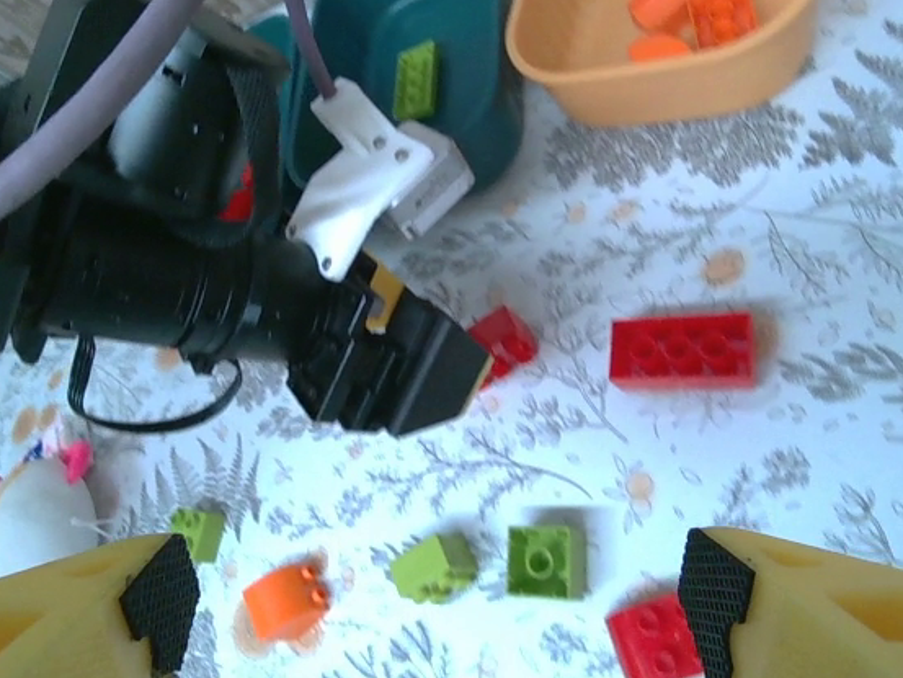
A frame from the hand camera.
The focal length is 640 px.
The span of the orange lego at <286, 602> from edge to edge is 4 centimeters.
The estimated width of the green lego at <435, 569> is 4 centimeters.
Of the green lego at <435, 569> and the orange lego at <286, 602>, the more distant from the viewpoint is the orange lego.
From the viewpoint of this photo, the orange tub is 42 centimeters away.
